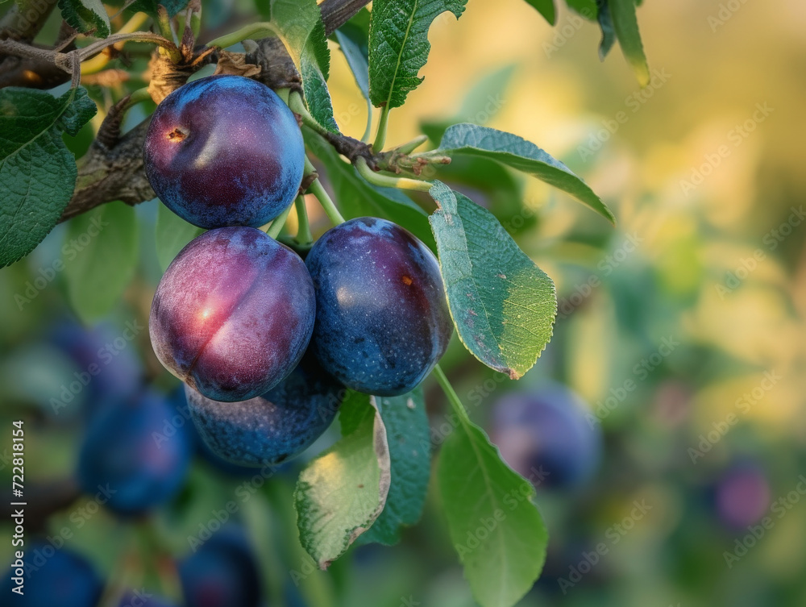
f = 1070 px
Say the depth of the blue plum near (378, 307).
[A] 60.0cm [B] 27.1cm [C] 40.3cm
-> B
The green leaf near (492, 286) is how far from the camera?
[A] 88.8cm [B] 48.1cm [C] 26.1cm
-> C
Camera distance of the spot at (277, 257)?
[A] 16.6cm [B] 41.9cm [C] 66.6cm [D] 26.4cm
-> D
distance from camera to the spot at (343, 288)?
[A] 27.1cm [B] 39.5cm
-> A
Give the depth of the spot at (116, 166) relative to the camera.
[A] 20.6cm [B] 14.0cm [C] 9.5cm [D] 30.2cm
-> D
